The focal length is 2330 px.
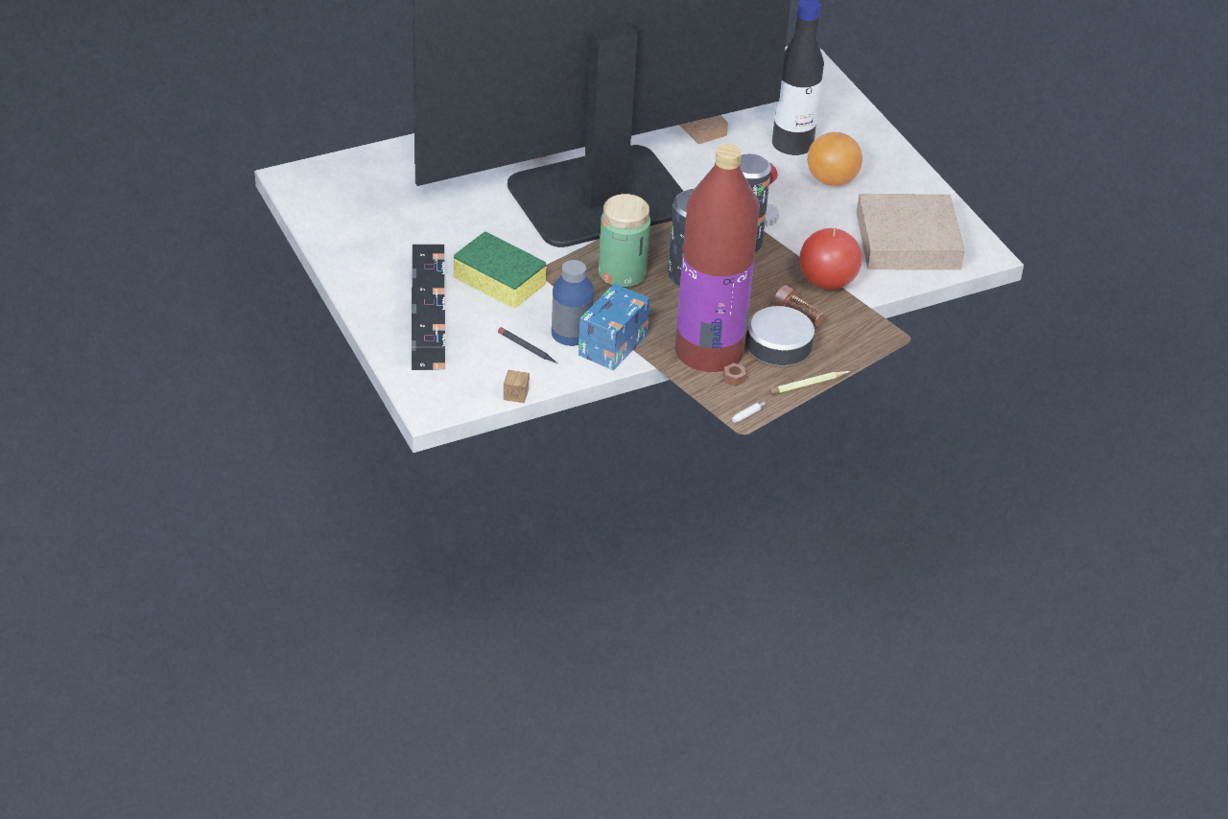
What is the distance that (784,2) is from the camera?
10.220 ft

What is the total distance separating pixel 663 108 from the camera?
3.143 meters

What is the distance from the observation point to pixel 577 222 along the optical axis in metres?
3.142

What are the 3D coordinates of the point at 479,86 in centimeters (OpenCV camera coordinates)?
(-17.2, -41.3, 298.3)

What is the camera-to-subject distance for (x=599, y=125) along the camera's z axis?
3.077 m

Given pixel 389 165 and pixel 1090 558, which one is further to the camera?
pixel 1090 558

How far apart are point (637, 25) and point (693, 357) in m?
0.449

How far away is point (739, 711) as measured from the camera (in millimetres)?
3434

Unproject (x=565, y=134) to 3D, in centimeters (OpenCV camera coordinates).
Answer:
(-6.4, -36.5, 309.8)

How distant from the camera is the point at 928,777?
335.9 centimetres

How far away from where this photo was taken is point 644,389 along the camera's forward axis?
12.962 feet

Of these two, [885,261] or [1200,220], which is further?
[1200,220]

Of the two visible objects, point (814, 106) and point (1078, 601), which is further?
point (1078, 601)

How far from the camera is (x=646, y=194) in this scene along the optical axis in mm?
3197

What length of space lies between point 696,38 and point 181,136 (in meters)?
1.626

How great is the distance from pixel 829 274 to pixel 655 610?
2.491 feet

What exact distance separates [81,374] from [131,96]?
81.3cm

